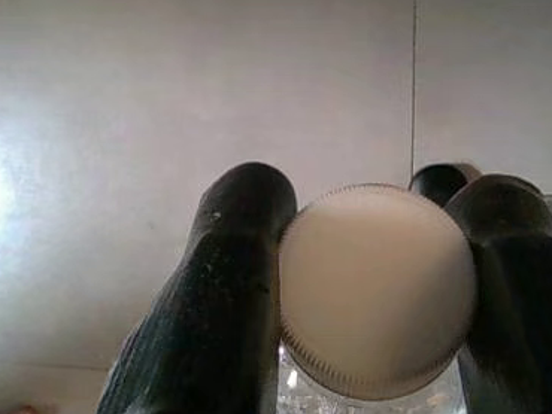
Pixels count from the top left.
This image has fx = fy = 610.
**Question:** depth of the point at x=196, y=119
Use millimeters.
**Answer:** 677mm

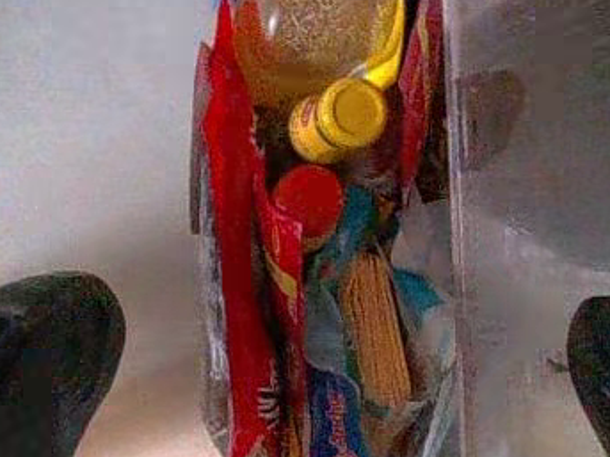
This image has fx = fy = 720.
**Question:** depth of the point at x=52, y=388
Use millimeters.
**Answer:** 78mm

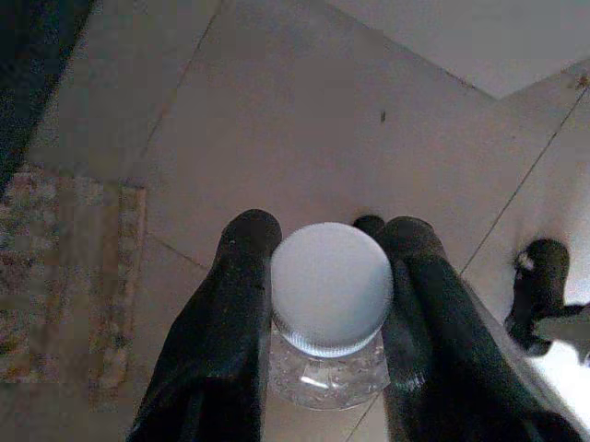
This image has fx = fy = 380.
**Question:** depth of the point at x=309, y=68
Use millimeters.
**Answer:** 640mm

